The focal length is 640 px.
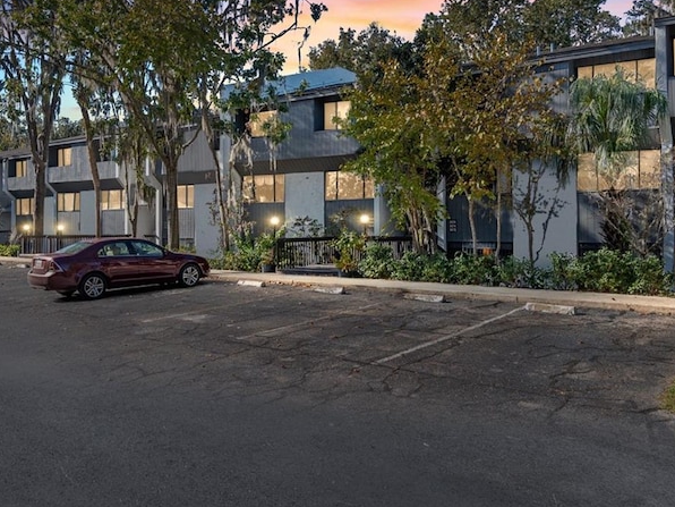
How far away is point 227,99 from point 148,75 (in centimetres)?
320

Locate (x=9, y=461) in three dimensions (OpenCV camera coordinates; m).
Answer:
(-2.86, 1.80, 5.64)

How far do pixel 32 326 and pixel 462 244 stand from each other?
17667 mm

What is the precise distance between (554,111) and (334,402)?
50.8ft

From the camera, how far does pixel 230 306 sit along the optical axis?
15296 mm

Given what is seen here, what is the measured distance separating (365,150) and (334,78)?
29.3 ft

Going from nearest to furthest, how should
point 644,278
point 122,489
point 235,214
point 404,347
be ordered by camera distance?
point 122,489, point 404,347, point 644,278, point 235,214

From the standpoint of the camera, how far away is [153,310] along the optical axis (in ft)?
48.6

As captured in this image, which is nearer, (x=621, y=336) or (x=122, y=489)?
(x=122, y=489)

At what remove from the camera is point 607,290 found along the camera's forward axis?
1661 centimetres

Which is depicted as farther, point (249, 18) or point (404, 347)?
point (249, 18)

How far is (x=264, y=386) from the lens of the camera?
8269 millimetres

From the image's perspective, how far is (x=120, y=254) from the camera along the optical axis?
17619 mm

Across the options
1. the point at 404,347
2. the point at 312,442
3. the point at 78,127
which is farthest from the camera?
the point at 78,127

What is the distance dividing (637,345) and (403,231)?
15.5 meters

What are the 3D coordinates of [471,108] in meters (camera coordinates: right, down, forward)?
(3.53, -3.84, 16.93)

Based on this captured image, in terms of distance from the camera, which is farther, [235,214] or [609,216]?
[235,214]

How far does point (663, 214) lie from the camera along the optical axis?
19941mm

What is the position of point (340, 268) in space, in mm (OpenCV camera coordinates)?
(70, 458, 21287)

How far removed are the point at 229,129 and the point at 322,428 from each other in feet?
70.0

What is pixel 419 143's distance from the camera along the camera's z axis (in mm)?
18823

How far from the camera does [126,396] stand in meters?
7.75

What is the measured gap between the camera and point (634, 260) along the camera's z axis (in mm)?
16708
